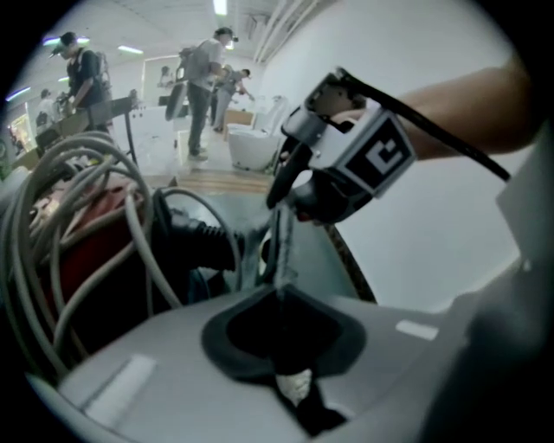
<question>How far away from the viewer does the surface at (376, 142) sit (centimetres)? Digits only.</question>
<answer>6.9</answer>
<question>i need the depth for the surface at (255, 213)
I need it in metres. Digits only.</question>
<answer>0.728</answer>
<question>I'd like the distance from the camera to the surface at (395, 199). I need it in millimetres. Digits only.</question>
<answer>424</answer>
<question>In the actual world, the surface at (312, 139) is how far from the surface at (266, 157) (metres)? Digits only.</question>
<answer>1.675</answer>
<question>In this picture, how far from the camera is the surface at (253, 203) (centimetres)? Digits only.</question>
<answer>77.9</answer>
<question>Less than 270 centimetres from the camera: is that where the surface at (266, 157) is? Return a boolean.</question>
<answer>true</answer>
